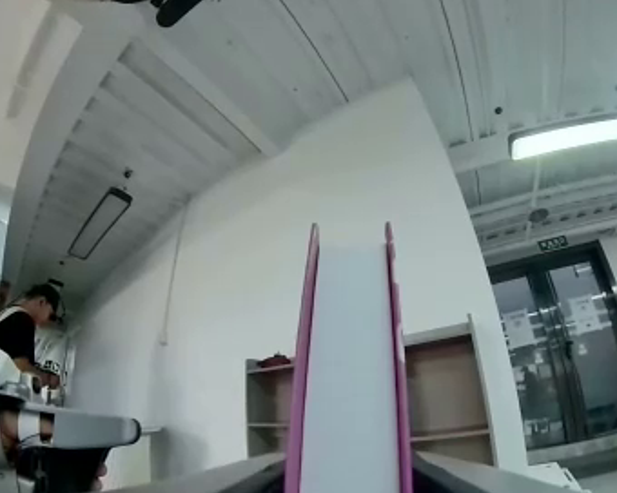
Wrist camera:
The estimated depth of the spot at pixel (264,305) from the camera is 1.34 meters.
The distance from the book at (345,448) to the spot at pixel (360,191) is 1.32 meters.
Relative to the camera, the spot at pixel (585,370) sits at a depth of 2.03 meters.
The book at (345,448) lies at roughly 0.07 meters from the camera.
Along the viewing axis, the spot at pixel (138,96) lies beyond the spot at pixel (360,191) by 0.34 meters.
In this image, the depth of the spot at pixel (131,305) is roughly 2.39 meters.
